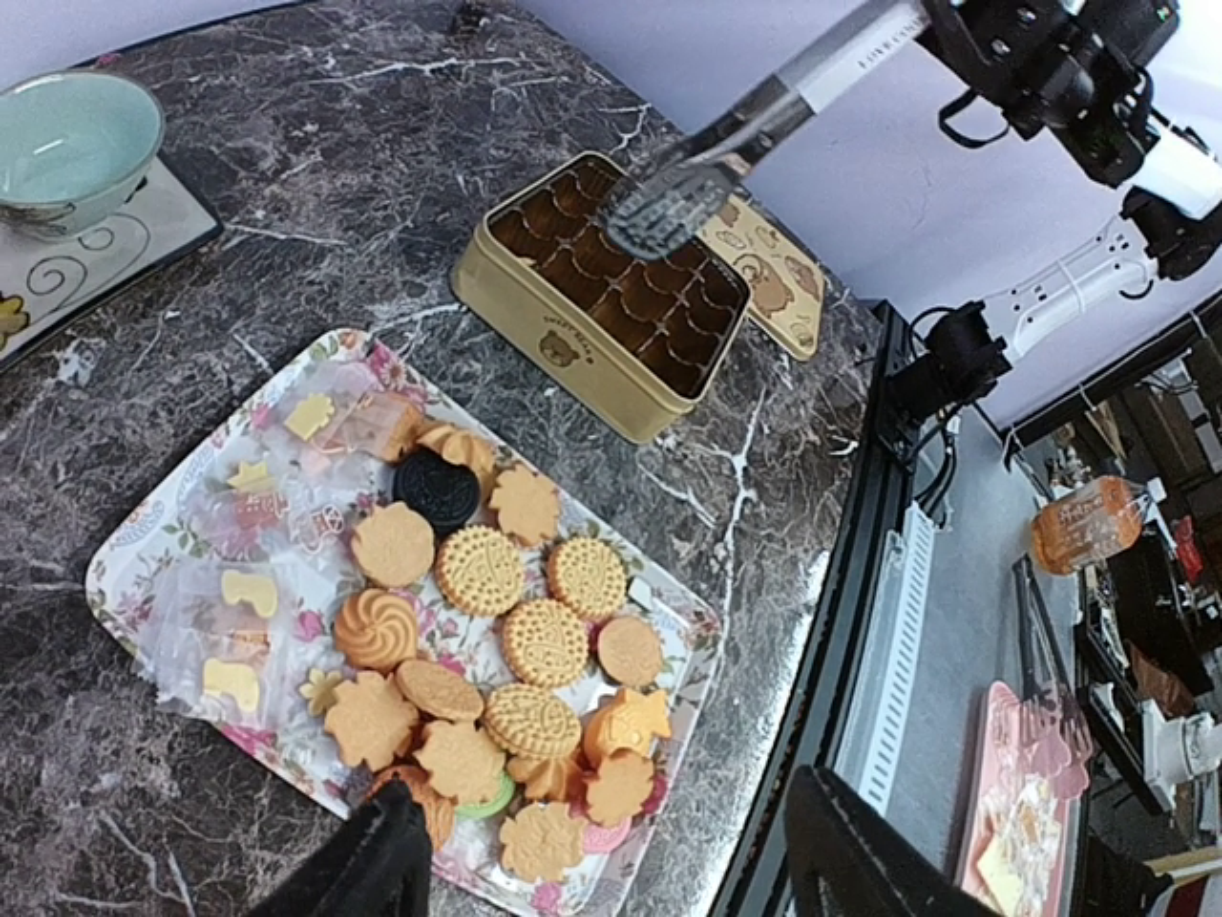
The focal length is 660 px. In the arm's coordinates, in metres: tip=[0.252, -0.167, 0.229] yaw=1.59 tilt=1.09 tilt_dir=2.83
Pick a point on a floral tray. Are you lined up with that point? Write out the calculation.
Floral tray: at (159, 535)
Where the gripper would land if lowered vertically: (351, 813)
Error right in the image ≈ -0.110 m
Error up in the image ≈ 0.107 m
Image right, in the arm's axes = (cos(yaw), sin(yaw)) = (cos(1.59), sin(1.59)) = (-0.019, 1.000)
Image up, in the arm's axes = (-sin(yaw), cos(yaw)) = (-1.000, -0.019)
Move = error right * image right + error up * image up = -0.110 * (-0.019, 1.000) + 0.107 * (-1.000, -0.019) = (-0.105, -0.112) m
Goal = tip + move = (0.252, -0.167) + (-0.105, -0.112) = (0.147, -0.279) m
Distance to move = sqrt((-0.105)^2 + (-0.112)^2) = 0.154 m
Lined up (within 0.02 m)? 0.154 >= 0.02, so no
